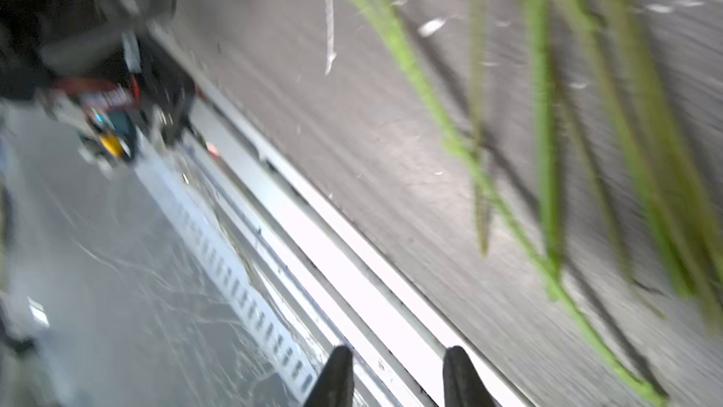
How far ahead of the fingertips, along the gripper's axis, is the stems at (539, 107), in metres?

around 0.096 metres

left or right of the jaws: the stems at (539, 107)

right

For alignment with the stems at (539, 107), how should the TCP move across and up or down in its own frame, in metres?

right 0.065 metres, up 0.030 metres

